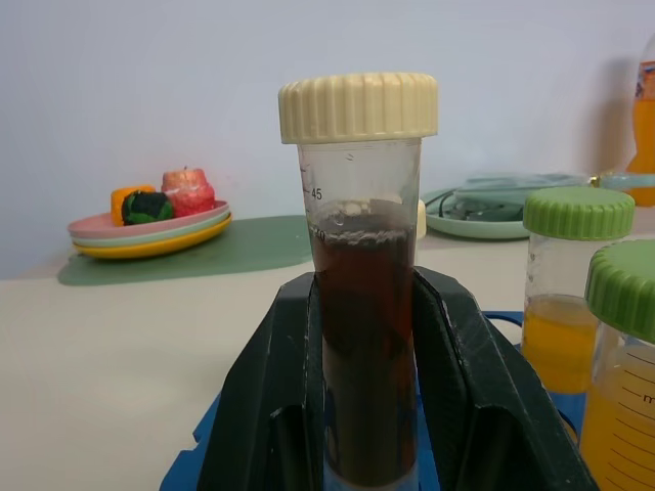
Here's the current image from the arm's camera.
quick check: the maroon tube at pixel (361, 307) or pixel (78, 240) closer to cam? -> the maroon tube at pixel (361, 307)
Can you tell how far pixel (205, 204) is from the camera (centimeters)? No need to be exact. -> about 58 centimeters
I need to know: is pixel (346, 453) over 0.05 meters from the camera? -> yes
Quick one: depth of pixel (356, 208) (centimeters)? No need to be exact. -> about 8 centimeters
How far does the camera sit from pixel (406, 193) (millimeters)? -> about 85 millimeters
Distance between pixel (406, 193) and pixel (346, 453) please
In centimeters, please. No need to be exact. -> about 7 centimeters
